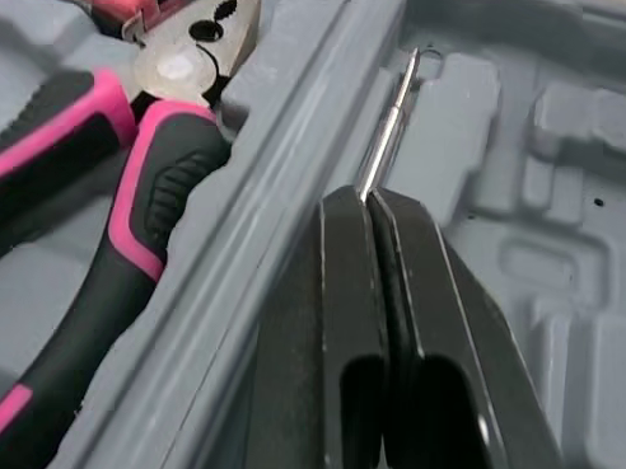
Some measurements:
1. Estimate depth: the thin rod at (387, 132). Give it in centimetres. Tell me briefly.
Maybe 11.8 cm.
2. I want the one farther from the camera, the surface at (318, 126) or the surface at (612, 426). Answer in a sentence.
That would be the surface at (318, 126).
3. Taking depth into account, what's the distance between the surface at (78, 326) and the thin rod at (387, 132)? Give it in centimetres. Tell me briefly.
~7.6 cm
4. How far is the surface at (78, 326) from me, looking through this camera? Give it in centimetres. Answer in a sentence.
Its depth is about 8.6 cm.
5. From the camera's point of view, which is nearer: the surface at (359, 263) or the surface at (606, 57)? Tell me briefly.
The surface at (359, 263), it seems.
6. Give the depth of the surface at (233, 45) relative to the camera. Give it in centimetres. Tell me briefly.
13.0 cm.
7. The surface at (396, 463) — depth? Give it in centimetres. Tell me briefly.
Roughly 6.5 cm from the viewpoint.
